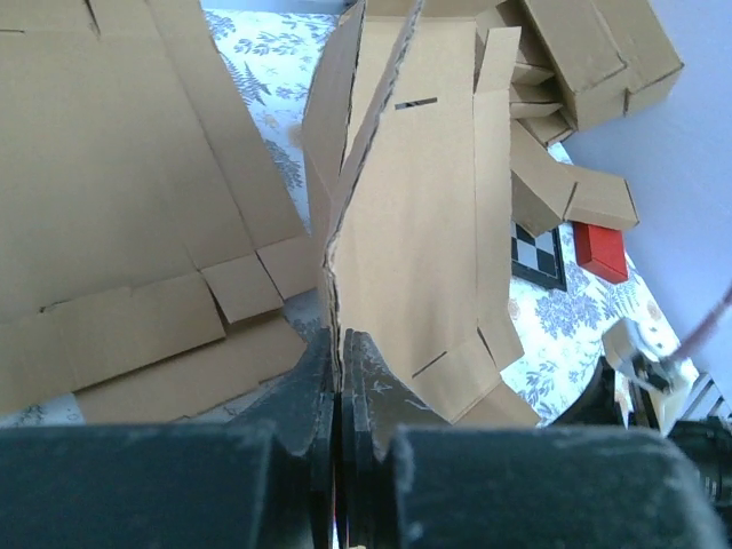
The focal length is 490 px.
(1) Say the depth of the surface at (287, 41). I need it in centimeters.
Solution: 60.0cm
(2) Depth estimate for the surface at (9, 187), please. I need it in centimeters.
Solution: 36.5cm
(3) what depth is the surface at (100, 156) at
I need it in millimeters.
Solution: 411mm
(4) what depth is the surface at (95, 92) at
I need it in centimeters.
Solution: 43.2cm
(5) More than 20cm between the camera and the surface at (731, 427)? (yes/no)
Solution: yes
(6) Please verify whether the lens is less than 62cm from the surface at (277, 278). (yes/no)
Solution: yes
